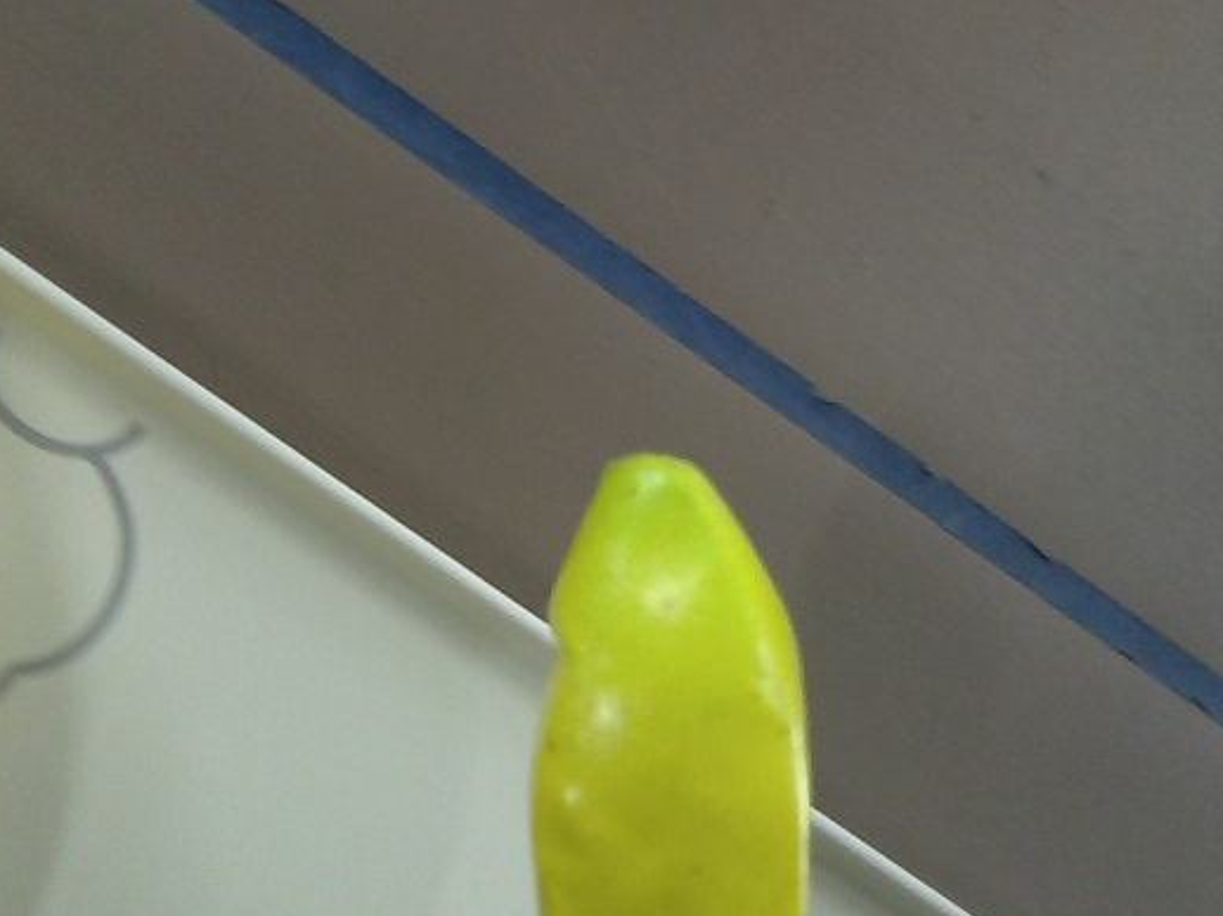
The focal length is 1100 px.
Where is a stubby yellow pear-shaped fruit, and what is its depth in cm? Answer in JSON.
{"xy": [670, 808], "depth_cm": 13.9}
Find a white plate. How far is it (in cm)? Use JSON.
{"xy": [214, 720], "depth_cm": 20.4}
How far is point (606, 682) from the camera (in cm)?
14.7
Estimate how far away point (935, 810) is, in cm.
24.8
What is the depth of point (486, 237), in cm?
22.7
